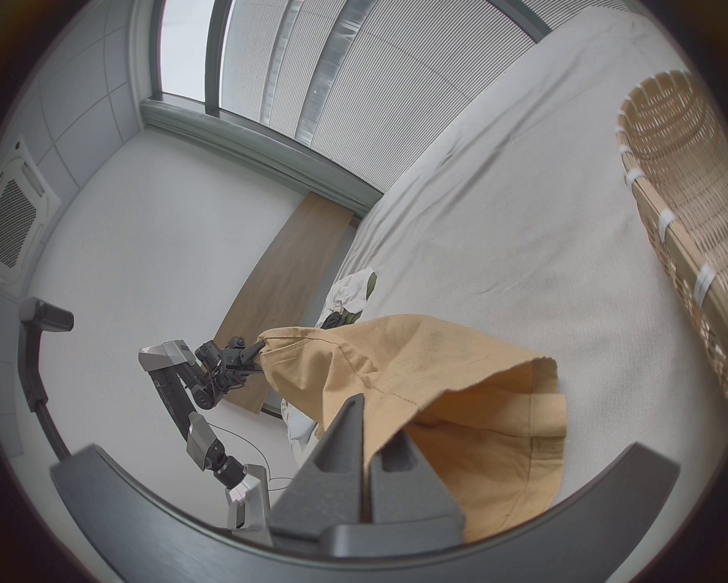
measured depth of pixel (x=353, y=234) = 61.5 inches.
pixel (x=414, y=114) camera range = 33.0 inches.
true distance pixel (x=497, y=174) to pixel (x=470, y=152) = 7.6 inches.
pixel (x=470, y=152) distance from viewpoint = 15.6 inches.
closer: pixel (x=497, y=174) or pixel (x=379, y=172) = Pixel (x=497, y=174).
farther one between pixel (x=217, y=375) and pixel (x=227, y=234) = Pixel (x=227, y=234).
